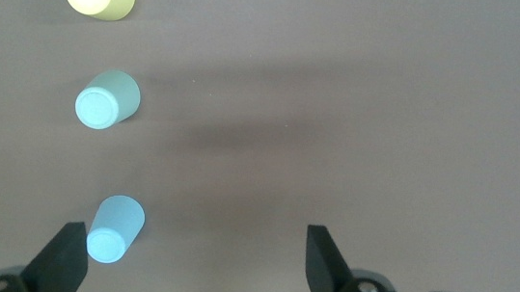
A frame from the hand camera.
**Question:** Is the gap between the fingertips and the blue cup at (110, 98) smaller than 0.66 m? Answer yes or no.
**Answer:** Yes

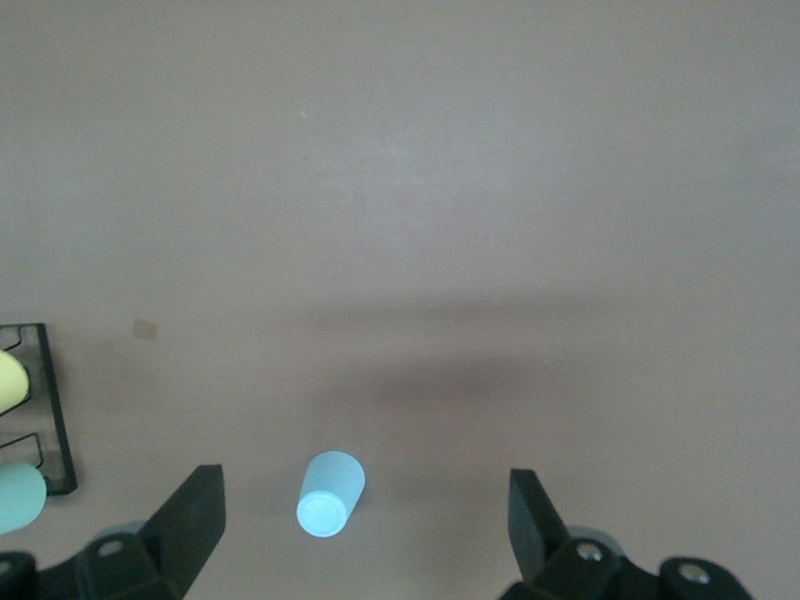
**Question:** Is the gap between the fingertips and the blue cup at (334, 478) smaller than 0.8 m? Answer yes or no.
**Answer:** Yes

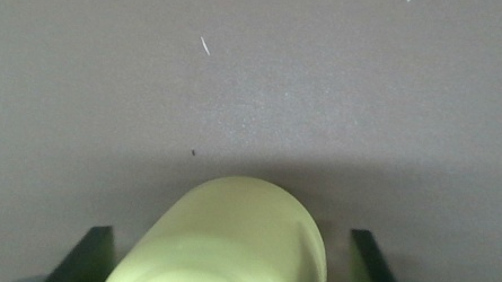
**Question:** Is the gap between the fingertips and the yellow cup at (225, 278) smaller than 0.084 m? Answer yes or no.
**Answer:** Yes

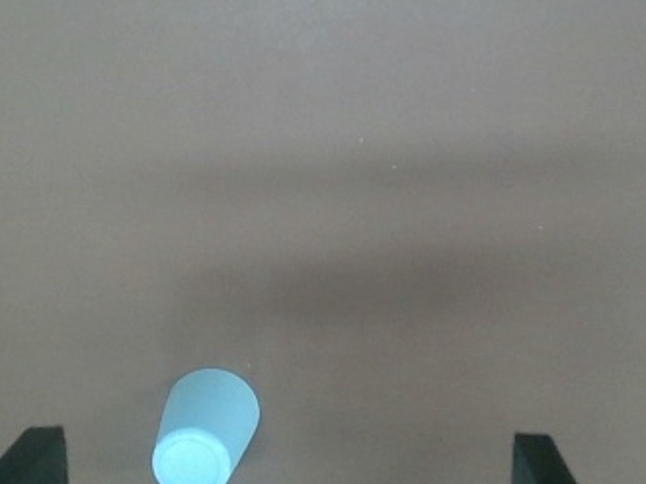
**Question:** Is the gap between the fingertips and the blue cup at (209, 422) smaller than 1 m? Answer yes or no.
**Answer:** Yes

